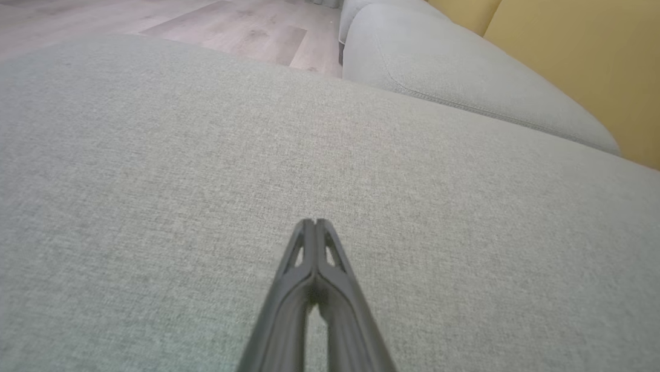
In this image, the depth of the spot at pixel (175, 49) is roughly 33.8 cm.
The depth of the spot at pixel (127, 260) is 12.4 cm.
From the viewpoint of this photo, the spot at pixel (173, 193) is 15.7 cm away.
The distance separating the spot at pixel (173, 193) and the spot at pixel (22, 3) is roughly 204.6 cm.
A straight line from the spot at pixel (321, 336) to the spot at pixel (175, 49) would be 35.7 cm long.
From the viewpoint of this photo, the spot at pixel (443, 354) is 12.8 cm away.
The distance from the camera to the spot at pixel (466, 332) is 13.9 cm.
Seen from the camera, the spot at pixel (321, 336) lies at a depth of 12.1 cm.
